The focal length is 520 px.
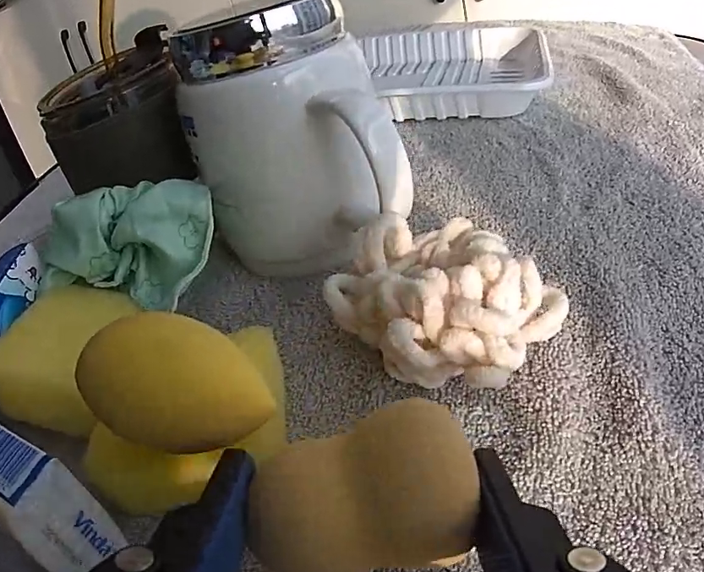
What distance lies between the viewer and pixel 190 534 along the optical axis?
0.082m

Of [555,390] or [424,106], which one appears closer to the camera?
[555,390]

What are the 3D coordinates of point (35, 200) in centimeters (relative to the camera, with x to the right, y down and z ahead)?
(-31.7, -9.2, 44.6)

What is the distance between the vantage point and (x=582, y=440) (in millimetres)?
144

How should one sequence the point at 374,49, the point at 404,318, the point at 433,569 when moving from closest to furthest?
the point at 433,569, the point at 404,318, the point at 374,49

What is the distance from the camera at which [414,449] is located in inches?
3.86

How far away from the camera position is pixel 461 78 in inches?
16.58

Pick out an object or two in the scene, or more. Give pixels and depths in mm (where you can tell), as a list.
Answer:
- egg-shaped yellow sponge (171, 394): 123 mm
- grey towel (695, 335): 164 mm
- cream knotted rope (450, 310)
- tan gourd-shaped sponge (365, 504): 95 mm
- white ribbed tray (458, 69): 442 mm

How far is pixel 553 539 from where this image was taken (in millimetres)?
80

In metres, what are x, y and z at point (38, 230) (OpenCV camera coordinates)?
(-0.266, -0.052, 0.381)

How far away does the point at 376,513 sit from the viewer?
0.308 feet

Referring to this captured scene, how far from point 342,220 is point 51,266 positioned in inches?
5.37

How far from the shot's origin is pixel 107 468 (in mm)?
143

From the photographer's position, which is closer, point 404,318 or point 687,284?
point 404,318

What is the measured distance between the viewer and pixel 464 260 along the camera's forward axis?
16.6cm

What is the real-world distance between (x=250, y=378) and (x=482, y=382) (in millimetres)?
65

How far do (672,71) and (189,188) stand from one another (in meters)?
0.438

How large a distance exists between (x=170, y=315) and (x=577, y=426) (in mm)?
127
